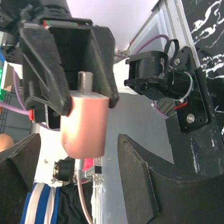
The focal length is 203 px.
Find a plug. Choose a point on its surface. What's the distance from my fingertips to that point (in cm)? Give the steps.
Where the fingertips would meet: at (77, 138), depth ≈ 14.9 cm
Plug: at (85, 123), depth ≈ 12.8 cm
Ahead = object depth - fingertip depth = 12.8 - 14.9 = -2.1 cm
Right of the fingertips ≈ 0.7 cm
Down from the fingertips ≈ -1.2 cm
Total distance = √(ahead² + right² + down²) = √((-2.1)² + 0.7² + (-1.2)²) = 2.5 cm
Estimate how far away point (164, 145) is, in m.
0.483
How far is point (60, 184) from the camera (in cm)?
105.1
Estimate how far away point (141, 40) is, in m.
0.678
